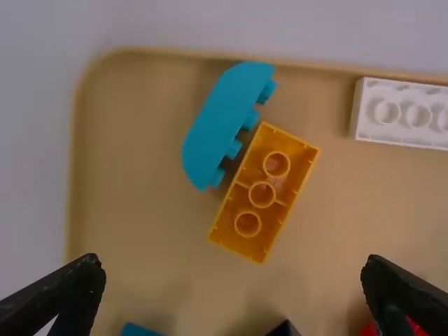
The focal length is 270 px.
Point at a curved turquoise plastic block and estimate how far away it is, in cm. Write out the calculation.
Position in the image: (220, 126)
Edges: (191, 182), (258, 62)
Span in the image = √((258 - 191)² + (182 - 62)²) = 137 px
Physical span ≈ 6.2 cm
Distance from the camera = focal length × physical span / span in the image = 270 × 6.2 / 137 = 12.2 cm
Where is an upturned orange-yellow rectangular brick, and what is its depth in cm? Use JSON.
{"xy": [262, 195], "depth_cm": 13.8}
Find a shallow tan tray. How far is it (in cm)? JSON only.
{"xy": [141, 182], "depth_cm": 15.8}
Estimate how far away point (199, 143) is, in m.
0.125
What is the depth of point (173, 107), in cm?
15.4
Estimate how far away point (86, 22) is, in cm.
15.0
